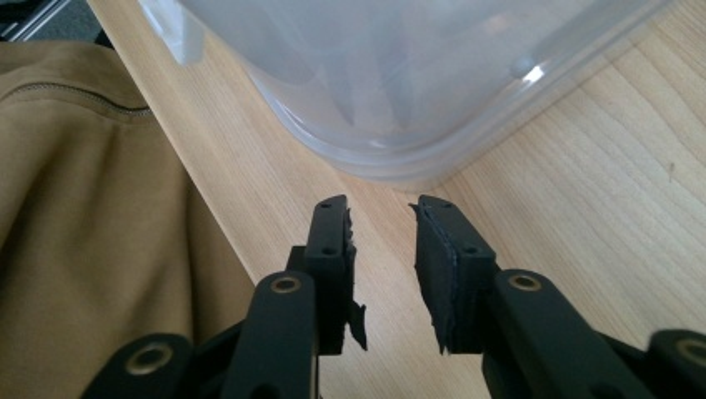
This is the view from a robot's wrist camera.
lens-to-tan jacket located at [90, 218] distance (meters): 0.227
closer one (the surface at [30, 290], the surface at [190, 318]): surface at [30, 290]
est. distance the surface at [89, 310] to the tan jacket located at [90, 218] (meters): 0.056
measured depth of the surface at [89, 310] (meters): 0.210
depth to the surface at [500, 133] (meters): 0.196
